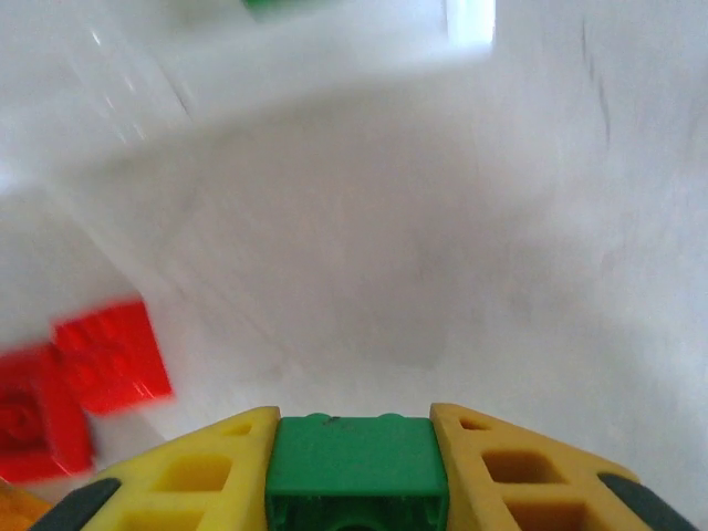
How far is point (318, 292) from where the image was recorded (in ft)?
0.592

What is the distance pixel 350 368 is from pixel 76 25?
14.8 cm

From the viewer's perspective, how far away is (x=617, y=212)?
0.161 metres

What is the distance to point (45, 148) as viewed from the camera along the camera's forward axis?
15.8 centimetres

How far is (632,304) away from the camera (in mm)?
162

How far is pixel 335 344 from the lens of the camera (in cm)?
18.0

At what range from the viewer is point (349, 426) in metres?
0.081

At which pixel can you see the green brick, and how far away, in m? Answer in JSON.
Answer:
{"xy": [355, 459], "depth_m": 0.074}

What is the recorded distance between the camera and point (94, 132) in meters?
0.154

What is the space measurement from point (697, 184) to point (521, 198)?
0.202ft

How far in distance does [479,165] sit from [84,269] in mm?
178

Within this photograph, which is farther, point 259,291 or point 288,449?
point 259,291

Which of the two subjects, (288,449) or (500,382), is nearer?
(288,449)

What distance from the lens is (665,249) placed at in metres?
0.159

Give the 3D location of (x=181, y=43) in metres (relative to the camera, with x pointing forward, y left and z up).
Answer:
(0.135, 0.052, 0.070)

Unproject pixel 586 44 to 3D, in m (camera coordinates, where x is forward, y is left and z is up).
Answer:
(0.161, -0.089, 0.083)

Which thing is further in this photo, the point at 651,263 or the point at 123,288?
the point at 123,288
